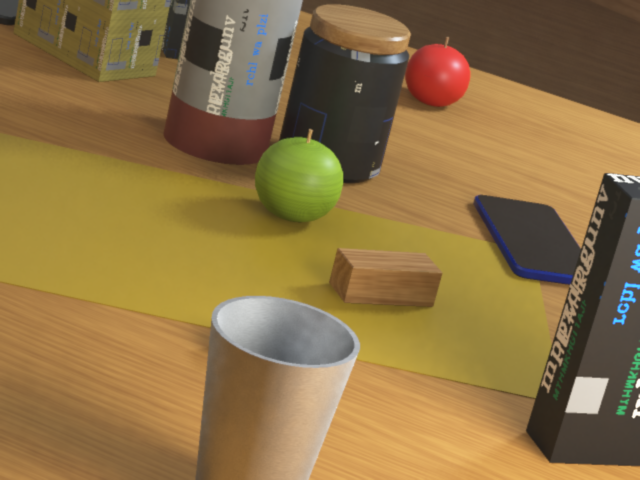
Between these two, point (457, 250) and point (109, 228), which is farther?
point (457, 250)

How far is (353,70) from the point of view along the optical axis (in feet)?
4.876

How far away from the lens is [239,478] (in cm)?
99.0

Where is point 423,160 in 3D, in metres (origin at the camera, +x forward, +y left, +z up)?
(1.628, -0.090, 0.069)

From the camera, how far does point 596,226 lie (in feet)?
3.700

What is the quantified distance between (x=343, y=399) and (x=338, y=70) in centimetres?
39.0

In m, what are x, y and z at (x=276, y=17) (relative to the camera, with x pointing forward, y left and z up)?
(1.471, 0.034, 0.175)

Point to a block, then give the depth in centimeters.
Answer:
(385, 277), 131.3 centimeters

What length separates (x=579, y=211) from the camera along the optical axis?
159.8 cm

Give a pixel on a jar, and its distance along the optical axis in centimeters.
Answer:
[348,86], 149.1 centimeters

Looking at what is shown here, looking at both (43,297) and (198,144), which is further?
(198,144)

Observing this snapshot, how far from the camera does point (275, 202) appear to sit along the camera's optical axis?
140.2 cm

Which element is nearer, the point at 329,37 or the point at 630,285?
the point at 630,285

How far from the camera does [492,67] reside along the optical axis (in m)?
4.496

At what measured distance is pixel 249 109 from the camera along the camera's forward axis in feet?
4.914

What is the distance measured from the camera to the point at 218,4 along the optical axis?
1.465m

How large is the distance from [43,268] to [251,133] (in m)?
0.307

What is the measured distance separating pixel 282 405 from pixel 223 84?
1.845 ft

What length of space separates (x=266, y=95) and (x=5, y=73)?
0.801 ft
